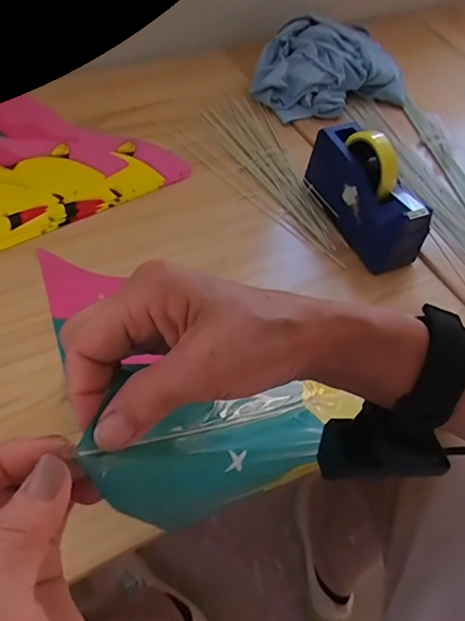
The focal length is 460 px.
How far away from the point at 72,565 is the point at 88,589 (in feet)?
1.591

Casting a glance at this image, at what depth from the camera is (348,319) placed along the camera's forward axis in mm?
217

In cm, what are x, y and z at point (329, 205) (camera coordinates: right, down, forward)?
(14.0, -15.2, 67.0)

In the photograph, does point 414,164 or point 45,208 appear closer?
point 45,208

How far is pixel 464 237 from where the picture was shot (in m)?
0.669

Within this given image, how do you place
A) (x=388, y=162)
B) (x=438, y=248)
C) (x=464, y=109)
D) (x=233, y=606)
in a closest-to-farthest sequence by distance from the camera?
(x=388, y=162) < (x=438, y=248) < (x=233, y=606) < (x=464, y=109)

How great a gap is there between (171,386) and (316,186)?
0.560m

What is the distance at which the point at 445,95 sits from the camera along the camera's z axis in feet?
3.227

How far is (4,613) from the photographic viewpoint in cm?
15.8

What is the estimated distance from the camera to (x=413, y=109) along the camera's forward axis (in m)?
0.841

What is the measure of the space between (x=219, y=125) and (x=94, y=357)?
663 millimetres

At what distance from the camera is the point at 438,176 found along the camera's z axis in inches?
29.71

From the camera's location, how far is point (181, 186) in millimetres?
693

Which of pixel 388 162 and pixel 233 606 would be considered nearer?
pixel 388 162

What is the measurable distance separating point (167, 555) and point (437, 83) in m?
1.122

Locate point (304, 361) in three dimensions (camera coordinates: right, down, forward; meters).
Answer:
(0.033, 0.023, 0.210)

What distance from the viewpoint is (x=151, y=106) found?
0.826 m

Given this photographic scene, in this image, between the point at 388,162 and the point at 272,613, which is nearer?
the point at 388,162

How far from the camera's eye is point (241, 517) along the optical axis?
89.8 centimetres

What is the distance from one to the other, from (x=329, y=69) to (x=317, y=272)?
416 mm

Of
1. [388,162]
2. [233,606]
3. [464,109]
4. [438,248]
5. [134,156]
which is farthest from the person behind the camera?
[464,109]

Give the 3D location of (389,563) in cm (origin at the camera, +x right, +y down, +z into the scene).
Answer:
(16.5, 26.5, 48.7)

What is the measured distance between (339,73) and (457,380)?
2.427 ft
